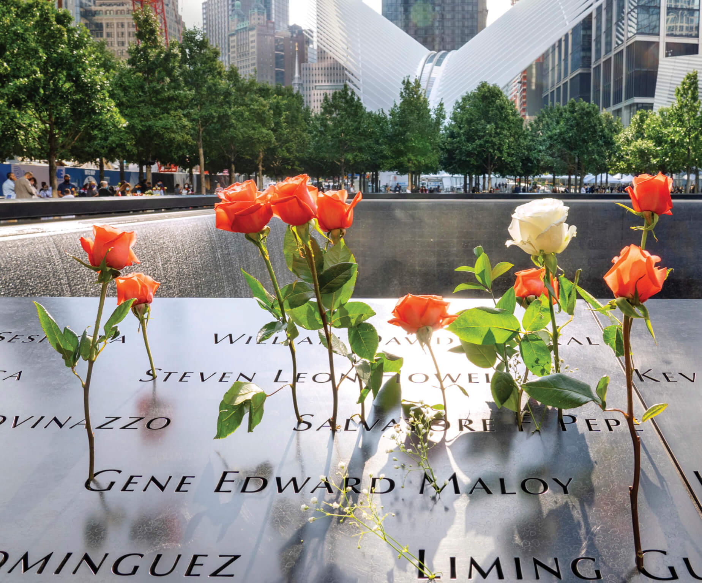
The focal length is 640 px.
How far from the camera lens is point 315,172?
49.7 metres

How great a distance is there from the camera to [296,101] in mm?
49719

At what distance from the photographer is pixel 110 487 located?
1.54 meters

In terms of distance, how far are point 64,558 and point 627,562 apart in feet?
3.64

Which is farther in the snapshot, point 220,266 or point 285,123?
point 285,123

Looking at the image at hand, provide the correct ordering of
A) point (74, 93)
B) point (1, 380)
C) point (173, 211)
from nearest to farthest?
point (1, 380)
point (173, 211)
point (74, 93)

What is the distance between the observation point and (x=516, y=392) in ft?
4.90

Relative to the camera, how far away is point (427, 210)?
12.8 m

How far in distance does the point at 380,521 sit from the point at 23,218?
10163mm

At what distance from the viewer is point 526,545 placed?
4.28ft

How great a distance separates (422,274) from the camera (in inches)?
487

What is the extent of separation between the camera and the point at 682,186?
48.6 meters

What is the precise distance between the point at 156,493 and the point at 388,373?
978mm

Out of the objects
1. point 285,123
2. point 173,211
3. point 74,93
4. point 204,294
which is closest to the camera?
point 204,294

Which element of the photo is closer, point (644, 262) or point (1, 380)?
point (644, 262)

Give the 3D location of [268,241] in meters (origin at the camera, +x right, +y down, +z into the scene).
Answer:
(-1.10, -0.66, 8.58)

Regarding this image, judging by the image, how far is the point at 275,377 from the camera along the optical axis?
225cm

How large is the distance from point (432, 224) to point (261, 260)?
16.5 feet

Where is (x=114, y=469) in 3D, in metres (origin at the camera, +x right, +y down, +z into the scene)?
(-0.60, 0.45, 1.63)

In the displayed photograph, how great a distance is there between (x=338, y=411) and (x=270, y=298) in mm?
529

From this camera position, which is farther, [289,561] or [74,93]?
[74,93]

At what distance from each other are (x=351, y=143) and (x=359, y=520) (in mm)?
40170

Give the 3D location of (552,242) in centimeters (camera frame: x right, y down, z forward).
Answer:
(40, -10, 128)
